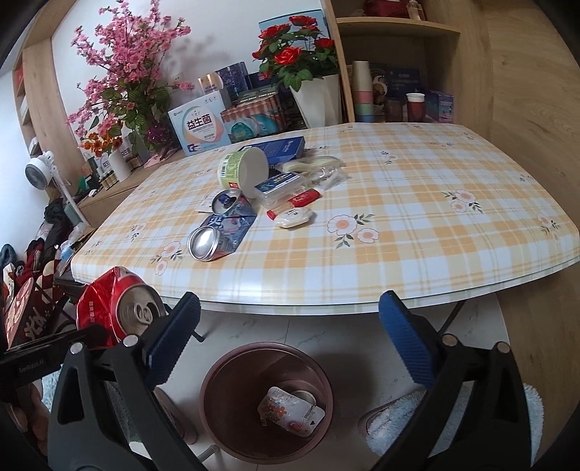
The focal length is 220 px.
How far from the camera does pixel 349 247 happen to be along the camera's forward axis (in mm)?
252

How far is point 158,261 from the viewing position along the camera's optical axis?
310mm

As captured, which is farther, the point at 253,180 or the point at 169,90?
the point at 169,90

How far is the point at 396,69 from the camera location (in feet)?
2.170

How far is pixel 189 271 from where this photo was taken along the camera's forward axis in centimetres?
28.0

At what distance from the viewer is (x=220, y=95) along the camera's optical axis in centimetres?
69.9

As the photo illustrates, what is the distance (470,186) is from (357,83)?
0.490m

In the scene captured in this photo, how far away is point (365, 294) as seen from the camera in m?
0.213

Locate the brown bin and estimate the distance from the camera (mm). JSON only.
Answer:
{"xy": [266, 399], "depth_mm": 486}

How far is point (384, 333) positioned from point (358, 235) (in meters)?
0.513

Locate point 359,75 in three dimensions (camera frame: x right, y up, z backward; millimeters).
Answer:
(215, 487, -546)

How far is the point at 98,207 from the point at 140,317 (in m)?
1.554

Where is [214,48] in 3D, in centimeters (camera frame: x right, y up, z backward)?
(-37.5, 90.4, -76.8)

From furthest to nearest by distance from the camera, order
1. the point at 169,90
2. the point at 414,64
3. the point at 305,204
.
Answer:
the point at 169,90 > the point at 414,64 > the point at 305,204

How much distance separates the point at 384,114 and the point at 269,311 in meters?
0.781

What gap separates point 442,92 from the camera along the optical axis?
1.899 feet

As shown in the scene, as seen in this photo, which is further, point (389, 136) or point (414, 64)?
point (414, 64)

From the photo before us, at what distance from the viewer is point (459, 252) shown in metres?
0.203
